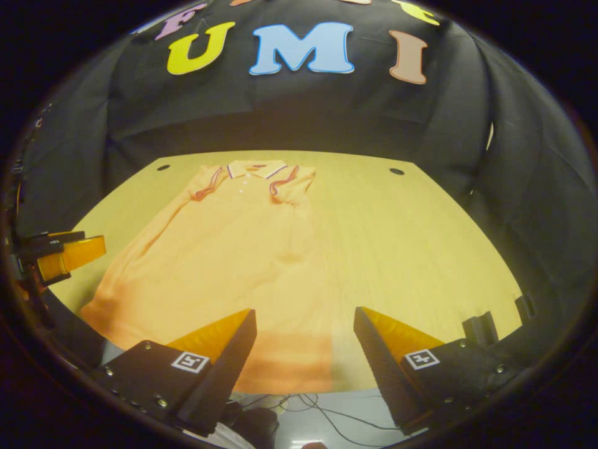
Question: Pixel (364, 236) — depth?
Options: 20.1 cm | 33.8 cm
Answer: 33.8 cm

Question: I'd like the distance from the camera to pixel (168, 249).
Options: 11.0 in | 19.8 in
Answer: 11.0 in

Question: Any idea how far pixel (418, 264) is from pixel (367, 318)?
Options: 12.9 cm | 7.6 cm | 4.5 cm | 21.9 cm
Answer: 21.9 cm

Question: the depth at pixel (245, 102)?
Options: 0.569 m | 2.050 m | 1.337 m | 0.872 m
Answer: 0.569 m

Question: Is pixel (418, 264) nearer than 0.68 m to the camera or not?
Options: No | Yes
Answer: Yes

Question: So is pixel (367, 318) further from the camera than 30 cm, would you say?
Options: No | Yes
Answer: No

